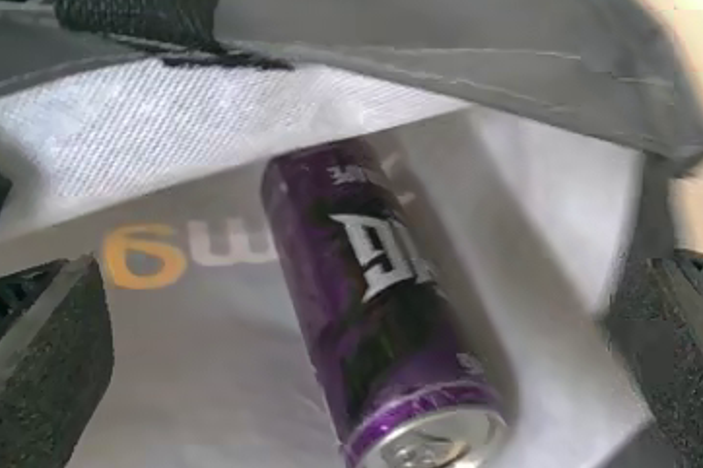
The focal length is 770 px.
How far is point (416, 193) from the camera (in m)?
0.342
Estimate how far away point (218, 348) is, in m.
0.311
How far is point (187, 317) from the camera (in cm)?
32.5
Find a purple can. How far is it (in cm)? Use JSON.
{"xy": [418, 420], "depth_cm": 24.9}
